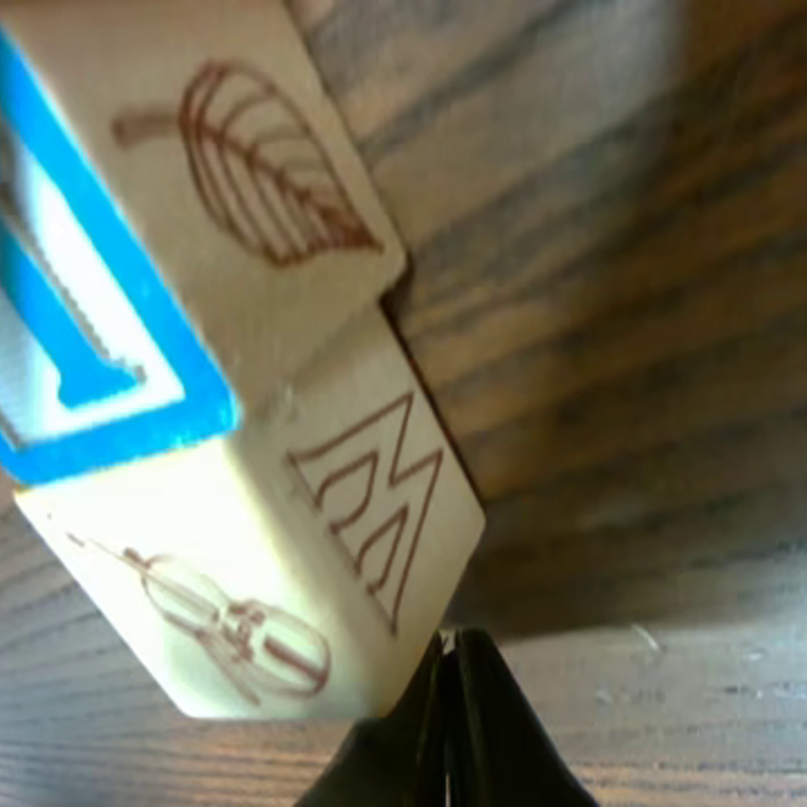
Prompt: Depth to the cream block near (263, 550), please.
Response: Roughly 59 mm from the viewpoint.

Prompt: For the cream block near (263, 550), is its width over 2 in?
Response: no

